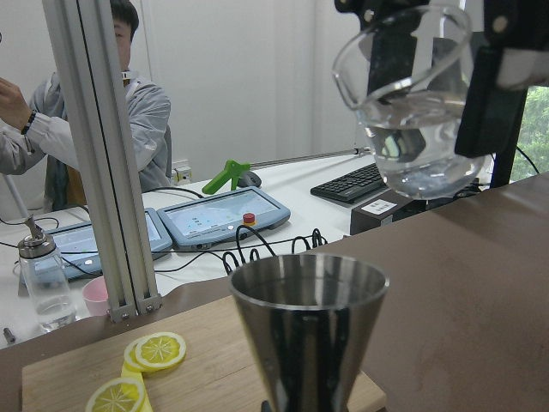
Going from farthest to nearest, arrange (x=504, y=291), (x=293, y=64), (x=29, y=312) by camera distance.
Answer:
(x=293, y=64) → (x=29, y=312) → (x=504, y=291)

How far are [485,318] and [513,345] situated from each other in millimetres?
54

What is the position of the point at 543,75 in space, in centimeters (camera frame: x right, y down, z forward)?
(8.5, -4.2, 12.6)

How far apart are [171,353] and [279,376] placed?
340 millimetres

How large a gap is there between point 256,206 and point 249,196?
0.071 m

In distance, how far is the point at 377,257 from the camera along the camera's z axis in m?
0.684

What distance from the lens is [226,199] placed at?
1110mm

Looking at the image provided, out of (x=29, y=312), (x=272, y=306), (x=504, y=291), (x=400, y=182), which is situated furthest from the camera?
(x=29, y=312)

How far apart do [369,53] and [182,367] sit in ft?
1.315

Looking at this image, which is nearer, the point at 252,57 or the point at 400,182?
the point at 400,182

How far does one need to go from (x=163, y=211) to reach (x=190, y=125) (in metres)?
1.654

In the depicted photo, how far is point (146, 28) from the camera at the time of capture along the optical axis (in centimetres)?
224.8

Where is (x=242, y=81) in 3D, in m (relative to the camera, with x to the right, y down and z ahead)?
(-0.216, -0.839, 2.634)

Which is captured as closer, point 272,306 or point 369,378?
point 272,306

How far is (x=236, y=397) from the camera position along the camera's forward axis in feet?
1.351

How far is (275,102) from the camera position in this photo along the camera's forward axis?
9.235 feet

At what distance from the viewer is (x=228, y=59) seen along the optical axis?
2.536m

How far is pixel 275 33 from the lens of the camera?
2619mm

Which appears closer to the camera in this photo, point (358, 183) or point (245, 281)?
point (245, 281)

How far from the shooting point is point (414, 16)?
15.2cm

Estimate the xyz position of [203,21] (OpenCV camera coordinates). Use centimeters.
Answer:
(-42.5, -111.7, 237.9)

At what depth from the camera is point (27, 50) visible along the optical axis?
6.423 ft

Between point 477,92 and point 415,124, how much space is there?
24 millimetres
